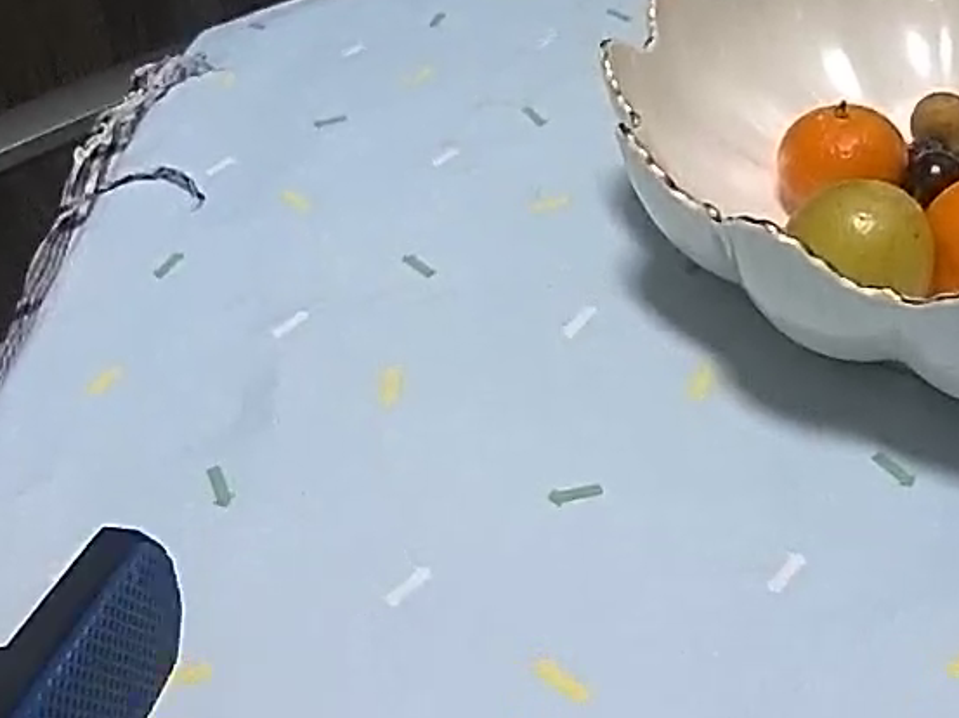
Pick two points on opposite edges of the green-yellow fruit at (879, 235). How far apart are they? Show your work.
Physical size ≈ 4.3 cm
Opposite edges: (797, 213), (933, 250)
Size in pixels = √((933 − 797)² + (250 − 213)²) = 141 px
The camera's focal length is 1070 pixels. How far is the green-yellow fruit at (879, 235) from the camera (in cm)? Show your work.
Depth = focal length × physical size ÷ size in pixels = 1070 × 4.3 ÷ 141 = 32.6 cm
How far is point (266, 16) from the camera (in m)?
0.563
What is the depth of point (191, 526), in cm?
27.7
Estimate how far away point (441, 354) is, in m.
0.340
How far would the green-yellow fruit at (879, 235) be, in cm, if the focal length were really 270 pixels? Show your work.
Depth = focal length × physical size ÷ size in pixels = 270 × 4.3 ÷ 141 = 8.2 cm
